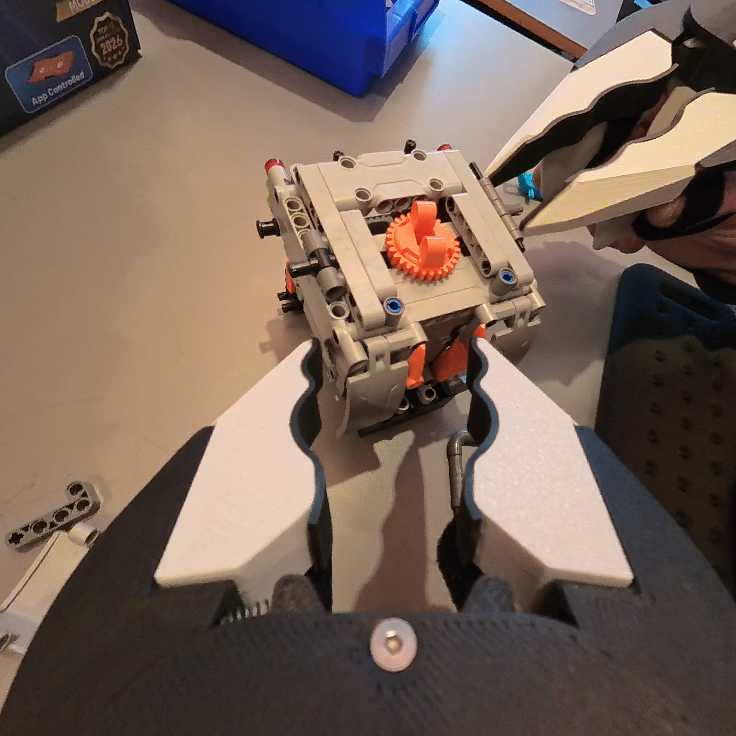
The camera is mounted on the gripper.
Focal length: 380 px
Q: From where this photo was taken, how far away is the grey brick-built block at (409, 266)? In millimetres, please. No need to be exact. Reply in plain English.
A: 139 millimeters or so.
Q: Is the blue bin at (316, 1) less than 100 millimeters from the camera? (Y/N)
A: N.
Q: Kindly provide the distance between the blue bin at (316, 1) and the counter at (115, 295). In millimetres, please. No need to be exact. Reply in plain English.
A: 247 millimeters or so.
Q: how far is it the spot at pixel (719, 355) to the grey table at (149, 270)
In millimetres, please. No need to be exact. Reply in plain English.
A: Estimated: 391 millimeters.
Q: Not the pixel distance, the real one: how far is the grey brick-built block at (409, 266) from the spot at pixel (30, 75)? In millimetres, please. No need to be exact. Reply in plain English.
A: It's about 274 millimeters.
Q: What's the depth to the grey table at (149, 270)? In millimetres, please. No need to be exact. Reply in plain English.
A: It's roughly 235 millimeters from the lens.
